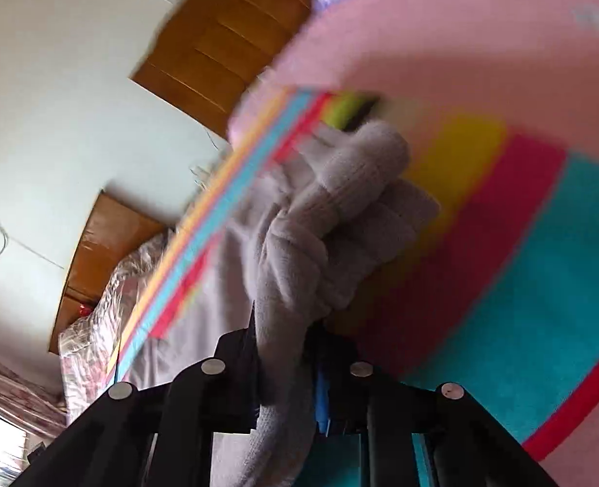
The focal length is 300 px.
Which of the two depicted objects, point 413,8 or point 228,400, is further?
point 413,8

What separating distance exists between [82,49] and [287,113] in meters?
1.517

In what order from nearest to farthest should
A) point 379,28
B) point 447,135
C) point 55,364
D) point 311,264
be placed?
point 311,264 → point 447,135 → point 379,28 → point 55,364

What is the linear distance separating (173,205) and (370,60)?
1428mm

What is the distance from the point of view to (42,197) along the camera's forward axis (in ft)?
4.232

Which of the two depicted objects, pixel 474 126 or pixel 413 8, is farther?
pixel 413 8

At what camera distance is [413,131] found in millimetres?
191

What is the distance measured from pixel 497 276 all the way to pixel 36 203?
204.4 centimetres

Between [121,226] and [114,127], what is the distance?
57.3cm

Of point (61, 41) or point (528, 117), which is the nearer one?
point (528, 117)

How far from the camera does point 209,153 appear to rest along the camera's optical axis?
5.108ft

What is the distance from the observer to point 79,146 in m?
1.269

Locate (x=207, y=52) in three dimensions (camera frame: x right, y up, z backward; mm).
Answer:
(-422, 896, -1173)

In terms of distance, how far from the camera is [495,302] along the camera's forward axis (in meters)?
0.107

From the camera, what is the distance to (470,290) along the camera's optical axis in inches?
4.67

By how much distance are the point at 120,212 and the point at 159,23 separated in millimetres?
1075

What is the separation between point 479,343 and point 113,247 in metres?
1.883

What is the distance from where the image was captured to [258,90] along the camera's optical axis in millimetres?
1113

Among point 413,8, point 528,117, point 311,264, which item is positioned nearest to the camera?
point 311,264

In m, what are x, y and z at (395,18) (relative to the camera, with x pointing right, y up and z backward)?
(0.209, 0.467, -0.481)

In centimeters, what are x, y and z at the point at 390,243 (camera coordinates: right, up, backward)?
(3.8, 0.0, -12.4)

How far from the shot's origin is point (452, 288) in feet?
0.414

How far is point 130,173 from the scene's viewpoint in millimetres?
1449
